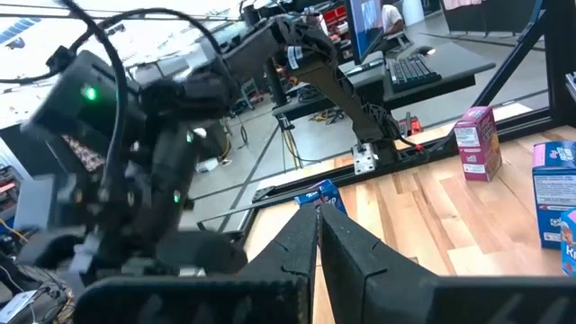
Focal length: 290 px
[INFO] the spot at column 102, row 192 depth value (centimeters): 19
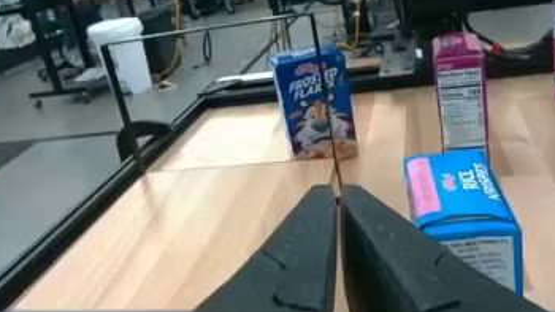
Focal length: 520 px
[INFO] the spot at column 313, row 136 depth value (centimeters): 55
